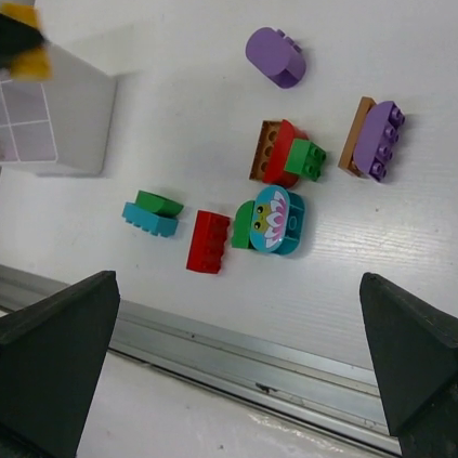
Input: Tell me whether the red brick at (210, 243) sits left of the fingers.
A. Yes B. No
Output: A. Yes
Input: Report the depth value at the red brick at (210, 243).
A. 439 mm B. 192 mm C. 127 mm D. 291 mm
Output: A. 439 mm
